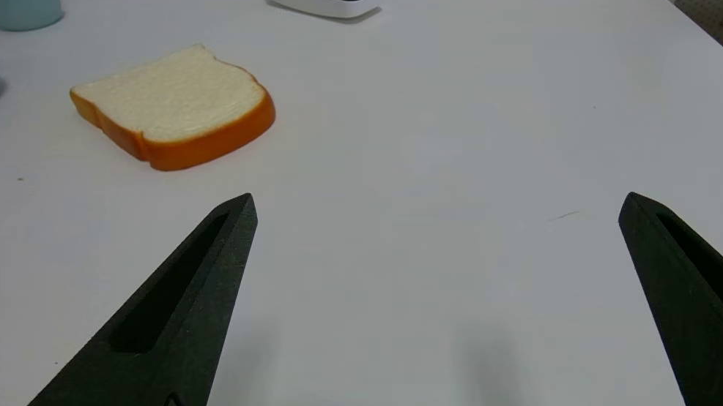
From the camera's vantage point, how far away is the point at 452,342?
0.674ft

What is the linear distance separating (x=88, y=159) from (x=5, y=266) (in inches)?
3.77

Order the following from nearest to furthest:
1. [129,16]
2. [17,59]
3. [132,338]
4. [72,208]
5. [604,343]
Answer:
[132,338] → [604,343] → [72,208] → [17,59] → [129,16]

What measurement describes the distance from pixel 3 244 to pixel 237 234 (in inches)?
9.17

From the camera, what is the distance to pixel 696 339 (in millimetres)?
80

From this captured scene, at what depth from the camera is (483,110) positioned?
35.5 centimetres

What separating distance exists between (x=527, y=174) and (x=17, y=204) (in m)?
0.310

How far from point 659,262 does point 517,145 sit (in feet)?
0.762

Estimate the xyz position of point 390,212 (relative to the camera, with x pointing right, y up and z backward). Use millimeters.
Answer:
(17, -6, -273)

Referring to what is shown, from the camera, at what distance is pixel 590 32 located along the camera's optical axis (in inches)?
17.94

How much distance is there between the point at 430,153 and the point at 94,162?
22.2 cm

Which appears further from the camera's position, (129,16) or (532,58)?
(129,16)

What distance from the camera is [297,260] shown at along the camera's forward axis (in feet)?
0.818

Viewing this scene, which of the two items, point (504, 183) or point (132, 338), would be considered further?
point (504, 183)

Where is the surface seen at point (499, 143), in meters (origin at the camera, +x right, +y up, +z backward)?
(0.094, 0.040, -0.320)

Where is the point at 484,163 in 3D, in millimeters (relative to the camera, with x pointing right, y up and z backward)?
(80, 25, -304)

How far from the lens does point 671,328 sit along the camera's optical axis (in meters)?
0.089

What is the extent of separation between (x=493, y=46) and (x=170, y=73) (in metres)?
0.277

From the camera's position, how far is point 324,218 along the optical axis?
27.3cm

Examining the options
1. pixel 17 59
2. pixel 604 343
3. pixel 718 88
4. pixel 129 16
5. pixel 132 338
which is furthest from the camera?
pixel 129 16

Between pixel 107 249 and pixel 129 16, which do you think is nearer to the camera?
pixel 107 249

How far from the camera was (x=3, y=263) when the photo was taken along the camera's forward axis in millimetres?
261

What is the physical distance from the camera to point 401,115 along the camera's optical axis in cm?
35.5
